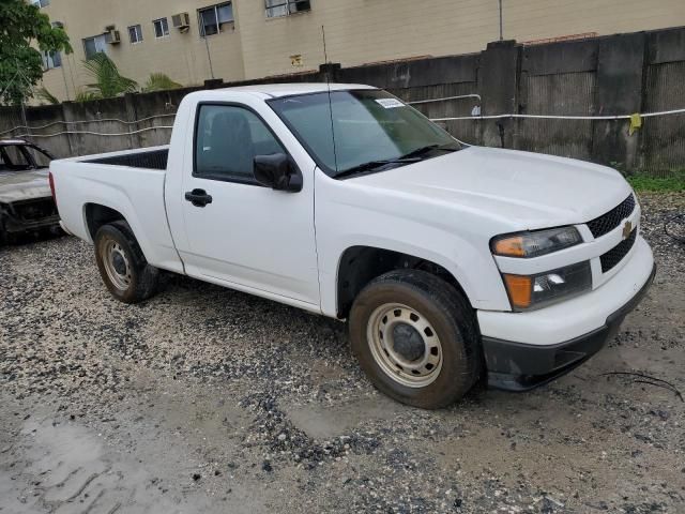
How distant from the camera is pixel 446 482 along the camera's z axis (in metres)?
2.86

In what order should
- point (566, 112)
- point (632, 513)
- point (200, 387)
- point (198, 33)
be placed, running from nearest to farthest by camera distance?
point (632, 513) → point (200, 387) → point (566, 112) → point (198, 33)

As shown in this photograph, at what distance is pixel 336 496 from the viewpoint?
2.82 meters

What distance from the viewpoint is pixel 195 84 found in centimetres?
2069

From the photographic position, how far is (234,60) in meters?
19.6

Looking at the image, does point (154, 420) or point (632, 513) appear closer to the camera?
point (632, 513)

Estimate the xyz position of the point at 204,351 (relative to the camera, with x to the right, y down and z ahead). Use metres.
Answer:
(-1.05, 0.72, 4.45)

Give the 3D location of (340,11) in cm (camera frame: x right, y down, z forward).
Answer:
(-4, -646, 1531)

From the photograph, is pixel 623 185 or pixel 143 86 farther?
pixel 143 86

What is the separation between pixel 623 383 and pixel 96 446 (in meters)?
3.15

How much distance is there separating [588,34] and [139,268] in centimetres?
1068

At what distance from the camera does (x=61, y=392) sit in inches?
159

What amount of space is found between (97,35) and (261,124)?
2318 cm

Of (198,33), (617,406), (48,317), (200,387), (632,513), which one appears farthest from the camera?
(198,33)

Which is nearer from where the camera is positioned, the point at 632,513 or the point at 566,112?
the point at 632,513

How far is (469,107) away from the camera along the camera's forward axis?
8.77m

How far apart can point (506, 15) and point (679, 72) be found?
6.45m

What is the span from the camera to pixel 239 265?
415 cm

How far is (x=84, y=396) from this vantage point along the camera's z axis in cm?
394

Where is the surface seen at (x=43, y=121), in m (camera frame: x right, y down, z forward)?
(-8.31, -3.76, 16.19)

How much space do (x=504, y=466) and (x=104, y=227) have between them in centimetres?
413

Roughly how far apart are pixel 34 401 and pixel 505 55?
7146 millimetres

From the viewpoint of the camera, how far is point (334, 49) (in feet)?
51.5
